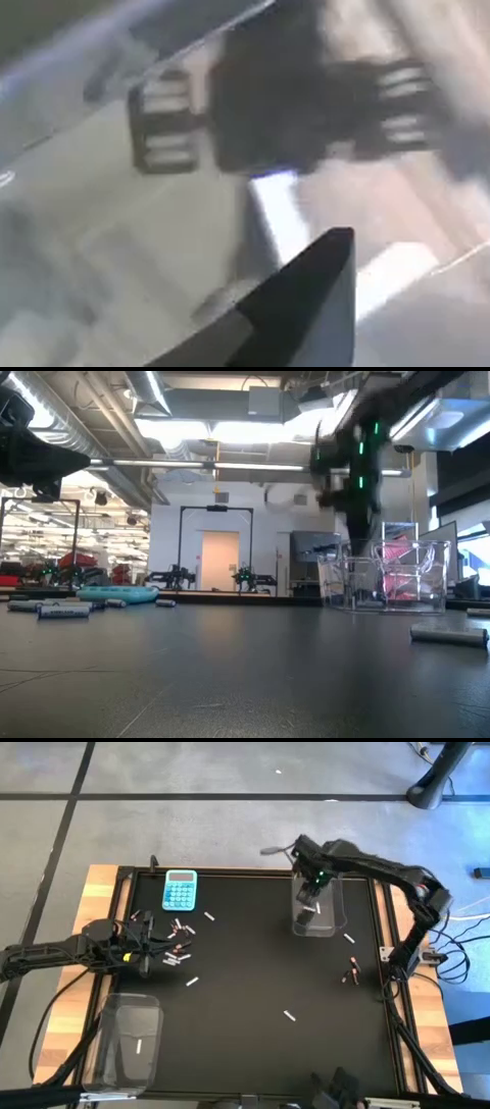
how far away is the surface at (208, 114) from the camera in this shot
Use centimetres. -> I'd estimate 20.3 cm.
In three-dimensional space, how far apart are the surface at (294, 202) and the pale battery at (286, 214)? Use centimetres. -> Around 0.5 cm, point to point.
Along the viewing direction, how far away is the pale battery at (286, 214)? Use centimetres. -> Approximately 20.8 cm.
How far do you reckon the surface at (336, 150) is from the surface at (27, 40)? Use centimetres. -> I'd say 10.0 cm.
Could you estimate how far the surface at (15, 59) is from the camera? Use centimetres. -> 20.3 cm.
How far into the scene is the surface at (175, 116), counting from the camera? Use centimetres. -> Roughly 20.4 cm.
How far into the scene is the surface at (336, 150), counting from the camera? Use centimetres. -> Estimated at 20.4 cm.
What's the 3D distance the surface at (15, 59) to the surface at (175, 116)? Use centimetres. -> I'd say 4.9 cm.
